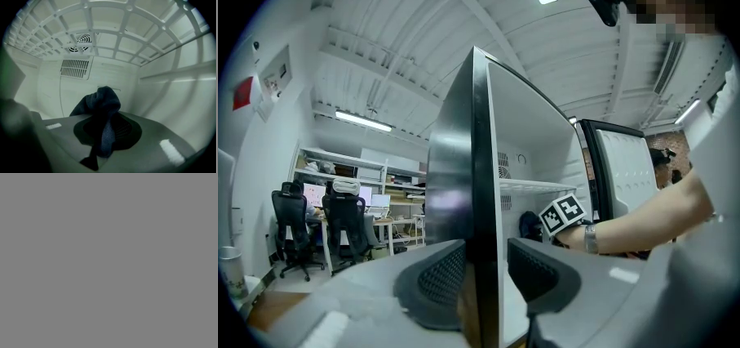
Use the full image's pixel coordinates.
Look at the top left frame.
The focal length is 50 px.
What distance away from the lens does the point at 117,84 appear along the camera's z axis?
0.124 meters

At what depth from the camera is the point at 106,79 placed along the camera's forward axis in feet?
0.405

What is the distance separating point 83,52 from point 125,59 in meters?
0.106

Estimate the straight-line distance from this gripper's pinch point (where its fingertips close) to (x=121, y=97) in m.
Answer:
0.049

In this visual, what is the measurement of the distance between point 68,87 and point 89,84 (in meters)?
0.060

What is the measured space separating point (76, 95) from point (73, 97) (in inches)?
0.41

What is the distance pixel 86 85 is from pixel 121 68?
0.324 ft

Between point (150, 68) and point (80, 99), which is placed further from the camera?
point (80, 99)

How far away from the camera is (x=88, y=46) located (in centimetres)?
6.9

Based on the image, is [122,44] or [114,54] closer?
[114,54]

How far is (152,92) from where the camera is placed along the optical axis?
6.6 centimetres

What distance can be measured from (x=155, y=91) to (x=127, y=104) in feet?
0.250

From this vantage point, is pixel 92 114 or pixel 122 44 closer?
pixel 92 114

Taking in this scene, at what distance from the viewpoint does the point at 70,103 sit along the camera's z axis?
117 millimetres

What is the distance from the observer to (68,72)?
0.118 metres

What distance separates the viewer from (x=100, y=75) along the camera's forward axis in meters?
0.123

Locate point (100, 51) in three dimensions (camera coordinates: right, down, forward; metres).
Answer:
(-0.022, -0.090, 0.122)

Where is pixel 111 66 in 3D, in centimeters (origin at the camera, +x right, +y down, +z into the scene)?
(0.7, -4.8, 12.4)

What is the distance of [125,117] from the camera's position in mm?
67

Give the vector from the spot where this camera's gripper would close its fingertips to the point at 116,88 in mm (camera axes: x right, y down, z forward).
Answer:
(27, -45, 17)

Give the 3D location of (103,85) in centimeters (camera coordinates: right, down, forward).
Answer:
(-1.3, 0.0, 12.3)

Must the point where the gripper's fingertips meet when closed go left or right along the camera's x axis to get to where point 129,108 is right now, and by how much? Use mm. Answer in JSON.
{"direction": "right", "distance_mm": 60}

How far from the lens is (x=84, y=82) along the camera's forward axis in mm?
121
